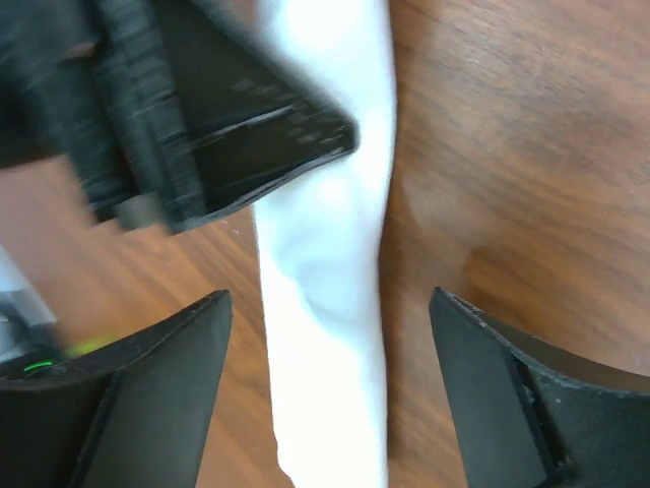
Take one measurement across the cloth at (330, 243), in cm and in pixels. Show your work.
True span ≈ 5.5 cm
Opposite edges: (258, 242), (378, 244)
Span in pixels = sqrt((378 - 258)^2 + (244 - 242)^2) = 120 px
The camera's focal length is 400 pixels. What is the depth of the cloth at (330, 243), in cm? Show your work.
Depth = focal length * true span / span in pixels = 400 * 5.5 / 120 = 18.3 cm
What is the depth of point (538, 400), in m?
0.072
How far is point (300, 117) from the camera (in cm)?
14.6
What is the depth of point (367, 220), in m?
0.174
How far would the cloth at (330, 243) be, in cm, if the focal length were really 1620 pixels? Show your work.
Depth = focal length * true span / span in pixels = 1620 * 5.5 / 120 = 74.2 cm
